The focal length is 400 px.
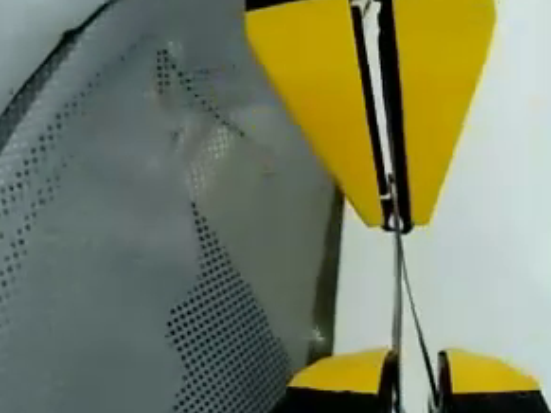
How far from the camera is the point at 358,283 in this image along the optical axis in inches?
8.13

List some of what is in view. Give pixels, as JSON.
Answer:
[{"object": "tweezers", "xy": [400, 304]}]

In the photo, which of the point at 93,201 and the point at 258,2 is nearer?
the point at 258,2

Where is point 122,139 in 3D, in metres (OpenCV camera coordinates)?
(-0.080, -0.030, 0.192)

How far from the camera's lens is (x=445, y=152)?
66 mm

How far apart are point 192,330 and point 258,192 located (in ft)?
0.291

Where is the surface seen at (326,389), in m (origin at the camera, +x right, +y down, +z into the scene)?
(0.009, 0.040, 0.082)

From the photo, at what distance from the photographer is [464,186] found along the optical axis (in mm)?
223

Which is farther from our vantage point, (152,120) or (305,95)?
(152,120)

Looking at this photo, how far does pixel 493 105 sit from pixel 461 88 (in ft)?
0.777

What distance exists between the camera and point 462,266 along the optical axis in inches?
7.71

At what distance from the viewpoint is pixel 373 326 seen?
0.628 ft

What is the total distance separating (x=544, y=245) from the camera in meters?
0.188

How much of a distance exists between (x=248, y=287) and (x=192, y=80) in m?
0.117

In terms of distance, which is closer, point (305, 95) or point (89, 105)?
point (305, 95)

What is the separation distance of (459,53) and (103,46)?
0.546 ft

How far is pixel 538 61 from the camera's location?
275 millimetres

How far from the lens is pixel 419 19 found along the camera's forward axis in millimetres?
62
